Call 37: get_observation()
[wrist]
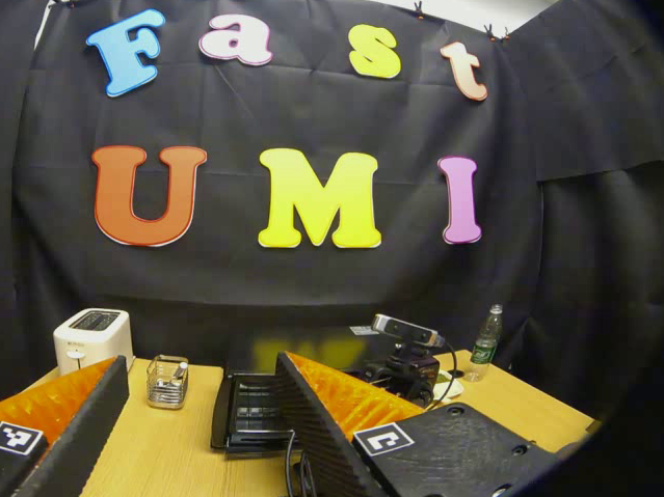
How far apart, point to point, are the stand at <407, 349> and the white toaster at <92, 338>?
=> Around 53 centimetres, point to point.
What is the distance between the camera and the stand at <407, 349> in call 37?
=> It's 48 centimetres away.
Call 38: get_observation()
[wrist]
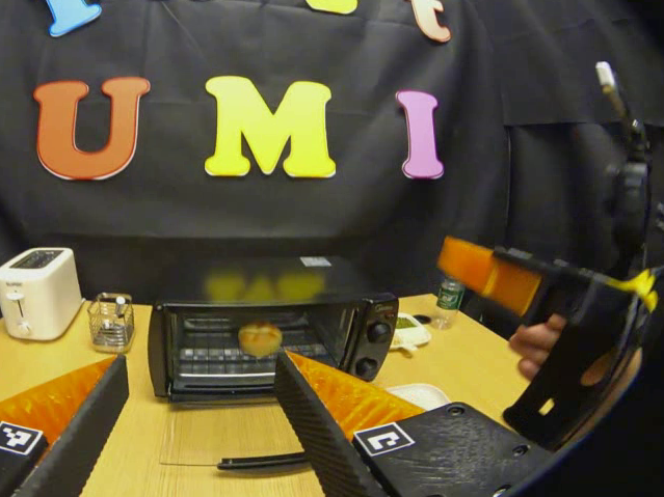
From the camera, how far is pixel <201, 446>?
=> 34 centimetres, roughly.
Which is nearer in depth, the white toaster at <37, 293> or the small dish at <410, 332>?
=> The white toaster is closer.
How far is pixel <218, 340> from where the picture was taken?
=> Roughly 54 centimetres from the viewpoint.
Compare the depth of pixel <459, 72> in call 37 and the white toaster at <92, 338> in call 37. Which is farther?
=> The farther one is pixel <459, 72> in call 37.
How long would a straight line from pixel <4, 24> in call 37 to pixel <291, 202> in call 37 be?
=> Around 106 centimetres.
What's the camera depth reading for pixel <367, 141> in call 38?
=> Maybe 89 centimetres.
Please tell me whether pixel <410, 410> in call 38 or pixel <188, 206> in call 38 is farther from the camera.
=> It's pixel <188, 206> in call 38.
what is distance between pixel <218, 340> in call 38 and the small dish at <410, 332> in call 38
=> It comes to 41 centimetres.
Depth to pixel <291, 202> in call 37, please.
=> Around 86 centimetres.
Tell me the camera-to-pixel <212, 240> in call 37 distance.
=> The camera is 79 centimetres from pixel <212, 240> in call 37.
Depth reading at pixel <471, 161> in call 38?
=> It's roughly 99 centimetres from the lens.
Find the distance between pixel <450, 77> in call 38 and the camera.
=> That's 92 centimetres.
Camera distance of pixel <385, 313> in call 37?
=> Roughly 93 centimetres from the viewpoint.
